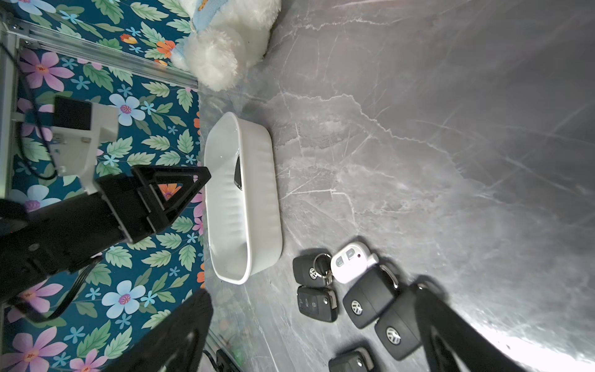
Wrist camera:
Q: Tearing strips off a print of this image starting at its bottom, which of the black car key at (317,300) or the white plush bear is torn away first?
A: The black car key
Q: If the image is revealed gradually from the bottom up, which of the black flip key at (317,278) or the white plush bear appears first?
A: The black flip key
Q: Which would survive longer if the image were gradually cropped from the left: the white plush bear or the black flip key at (317,278)?
A: The black flip key
